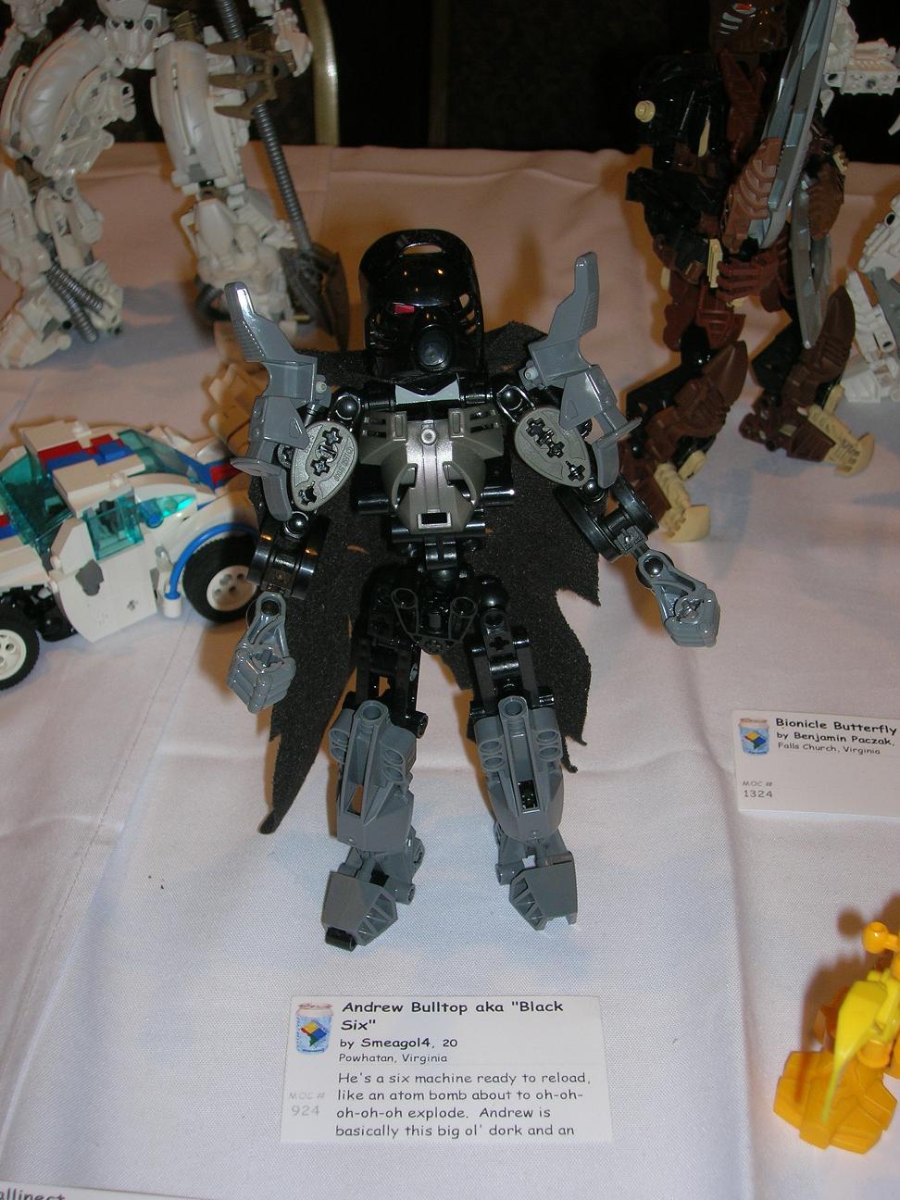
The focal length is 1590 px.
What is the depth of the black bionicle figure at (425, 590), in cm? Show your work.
Edges: (384, 236), (380, 935)
Actual size ≈ 18.7 cm
Apparent size = √((384 − 380)² + (935 − 236)²) = 699 px
Distance = focal length × actual size / apparent size = 1590 × 18.7 / 699 = 42.5 cm
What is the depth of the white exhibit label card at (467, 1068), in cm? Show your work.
Edges: (285, 1068), (607, 1068)
Actual size ≈ 9.0 cm
Apparent size = 607 − 285 = 322 px
Distance = focal length × actual size / apparent size = 1590 × 9.0 / 322 = 44.4 cm
